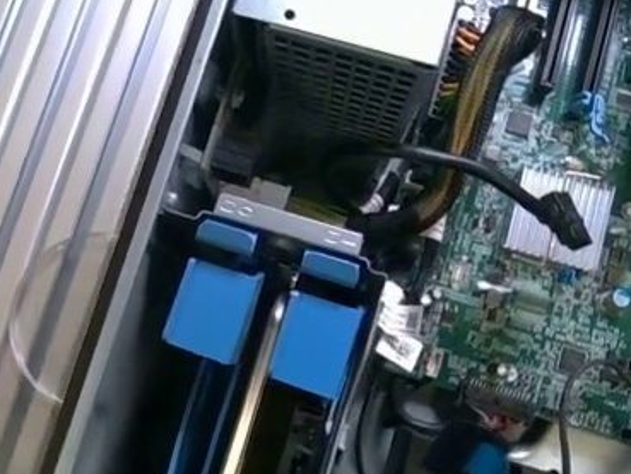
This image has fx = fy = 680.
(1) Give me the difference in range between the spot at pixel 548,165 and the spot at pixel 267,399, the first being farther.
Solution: ~15.3 centimeters
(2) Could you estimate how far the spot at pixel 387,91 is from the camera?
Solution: ~22.5 centimeters
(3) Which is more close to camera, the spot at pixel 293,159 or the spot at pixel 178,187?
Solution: The spot at pixel 178,187
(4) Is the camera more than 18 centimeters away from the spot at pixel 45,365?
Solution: Yes
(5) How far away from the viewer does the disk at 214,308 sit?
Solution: ~19.6 centimeters
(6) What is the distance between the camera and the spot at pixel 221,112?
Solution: ~21.8 centimeters
